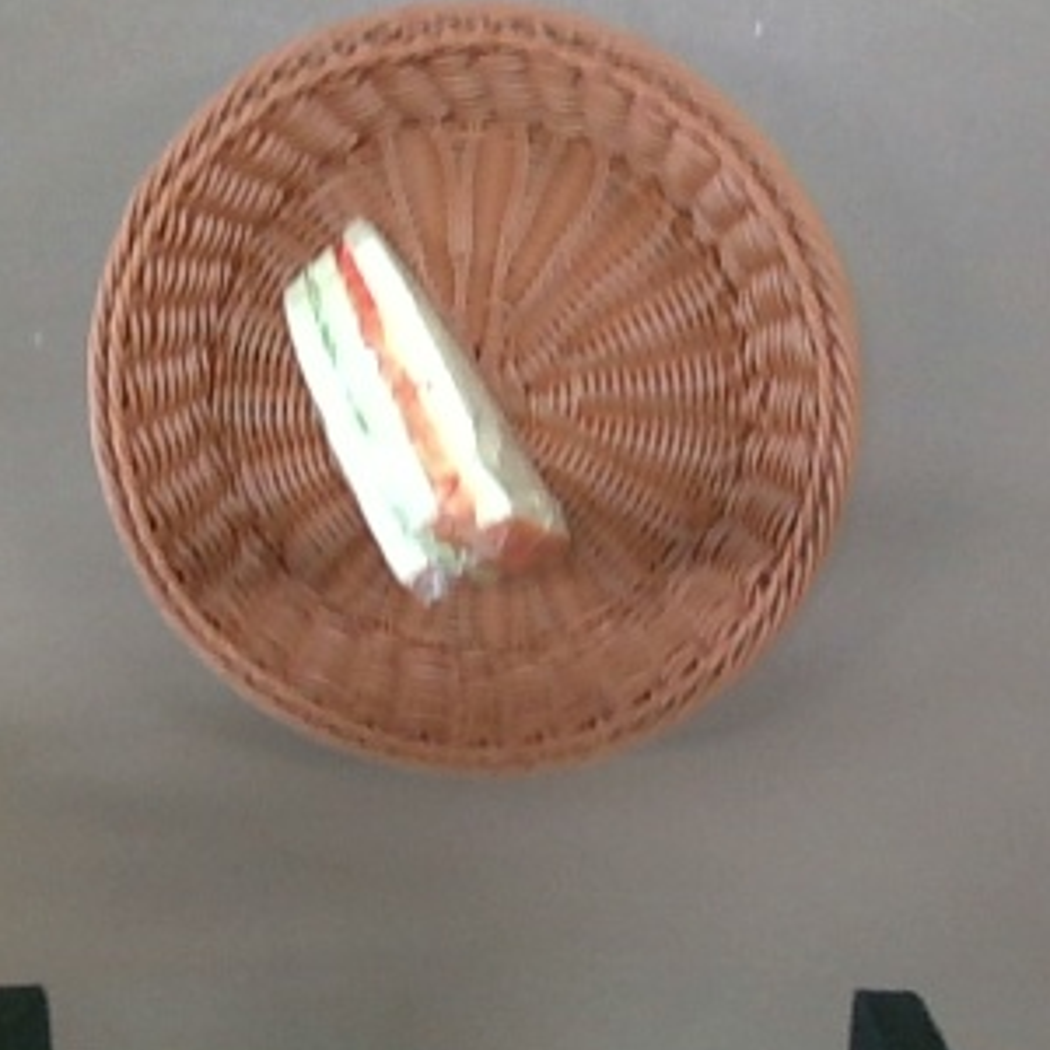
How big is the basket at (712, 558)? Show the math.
Real size ~ 29.2 cm
Edge pixels: (89, 386), (859, 386)
Size in pixels = 859 - 89 = 770 px
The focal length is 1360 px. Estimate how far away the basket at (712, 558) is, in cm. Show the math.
Distance from the camera = focal length * real size / size in pixels = 1360 * 29.2 / 770 = 51.6 cm
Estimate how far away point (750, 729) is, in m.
0.61
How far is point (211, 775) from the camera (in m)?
0.61
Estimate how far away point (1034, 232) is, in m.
0.55
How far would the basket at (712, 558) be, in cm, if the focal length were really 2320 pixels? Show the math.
Distance from the camera = focal length * real size / size in pixels = 2320 * 29.2 / 770 = 88.0 cm
